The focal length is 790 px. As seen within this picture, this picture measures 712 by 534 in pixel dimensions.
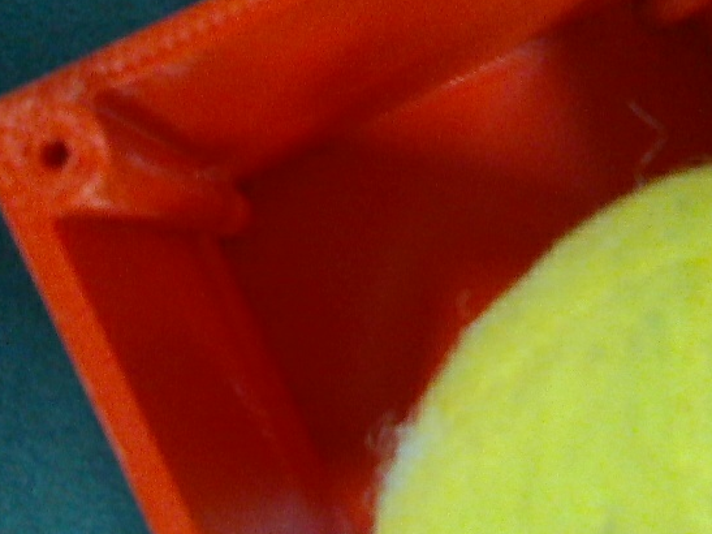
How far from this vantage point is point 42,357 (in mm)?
146

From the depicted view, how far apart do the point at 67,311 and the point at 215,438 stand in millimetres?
27

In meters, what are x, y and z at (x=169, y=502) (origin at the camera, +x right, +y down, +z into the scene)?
(-0.015, 0.019, 0.066)

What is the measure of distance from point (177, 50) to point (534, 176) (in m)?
0.091

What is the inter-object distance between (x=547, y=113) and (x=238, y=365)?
72 mm

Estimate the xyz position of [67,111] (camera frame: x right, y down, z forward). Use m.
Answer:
(-0.023, -0.012, 0.062)

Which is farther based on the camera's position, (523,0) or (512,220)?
(512,220)

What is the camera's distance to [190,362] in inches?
3.48

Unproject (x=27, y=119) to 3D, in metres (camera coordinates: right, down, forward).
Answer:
(-0.026, -0.012, 0.063)

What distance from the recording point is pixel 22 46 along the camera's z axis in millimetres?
146

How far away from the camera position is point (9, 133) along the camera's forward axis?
6.3 centimetres

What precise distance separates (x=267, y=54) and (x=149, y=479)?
0.133ft

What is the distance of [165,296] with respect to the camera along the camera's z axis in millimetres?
90

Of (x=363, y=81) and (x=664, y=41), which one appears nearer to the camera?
(x=363, y=81)

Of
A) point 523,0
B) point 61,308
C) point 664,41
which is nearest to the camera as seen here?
point 61,308

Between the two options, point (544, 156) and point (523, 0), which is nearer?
point (523, 0)

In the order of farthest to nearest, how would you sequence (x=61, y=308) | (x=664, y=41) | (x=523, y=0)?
1. (x=664, y=41)
2. (x=523, y=0)
3. (x=61, y=308)

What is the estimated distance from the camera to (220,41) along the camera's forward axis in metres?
0.067

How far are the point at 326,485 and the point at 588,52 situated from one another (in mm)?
91

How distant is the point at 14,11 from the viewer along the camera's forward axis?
0.146 m

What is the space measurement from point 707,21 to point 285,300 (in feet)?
0.289

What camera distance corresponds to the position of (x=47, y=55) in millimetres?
146

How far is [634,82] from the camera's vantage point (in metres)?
0.143
